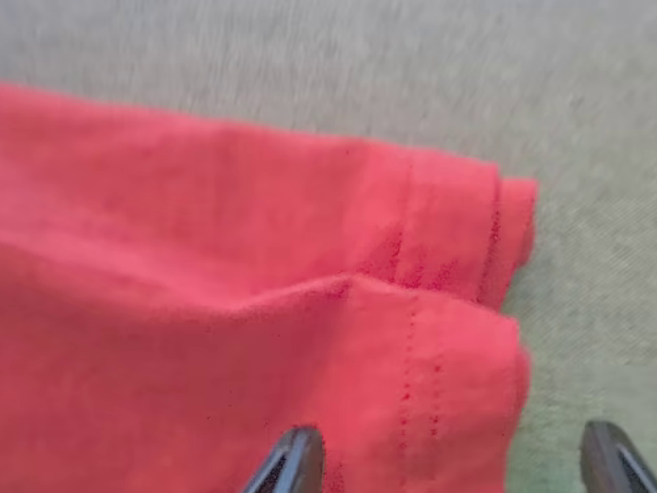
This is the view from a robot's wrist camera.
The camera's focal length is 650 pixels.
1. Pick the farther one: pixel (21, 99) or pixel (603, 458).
pixel (21, 99)
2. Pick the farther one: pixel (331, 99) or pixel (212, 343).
pixel (331, 99)
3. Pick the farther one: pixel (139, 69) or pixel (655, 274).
pixel (139, 69)
